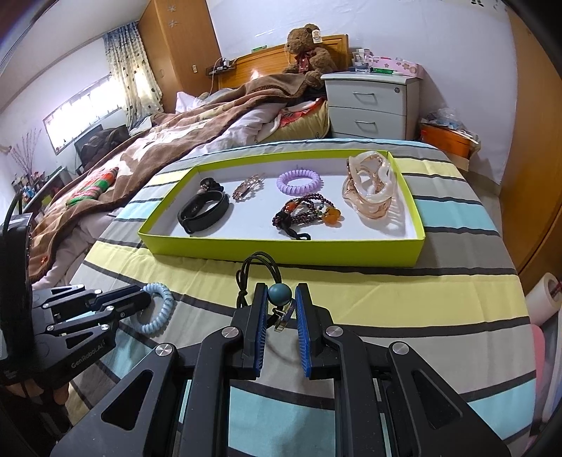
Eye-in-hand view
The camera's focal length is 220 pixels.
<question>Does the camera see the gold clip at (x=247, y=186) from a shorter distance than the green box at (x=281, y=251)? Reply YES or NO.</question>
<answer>NO</answer>
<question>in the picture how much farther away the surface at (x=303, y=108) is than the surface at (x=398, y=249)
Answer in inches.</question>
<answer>30.7</answer>
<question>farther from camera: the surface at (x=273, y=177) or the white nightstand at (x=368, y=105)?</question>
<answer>white nightstand at (x=368, y=105)</answer>
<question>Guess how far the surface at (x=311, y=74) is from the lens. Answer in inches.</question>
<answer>33.4</answer>
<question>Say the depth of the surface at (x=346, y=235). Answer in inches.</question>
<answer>7.5</answer>
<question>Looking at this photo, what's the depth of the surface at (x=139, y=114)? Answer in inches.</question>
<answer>76.2</answer>
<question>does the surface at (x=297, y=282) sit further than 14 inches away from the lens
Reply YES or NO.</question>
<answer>NO</answer>
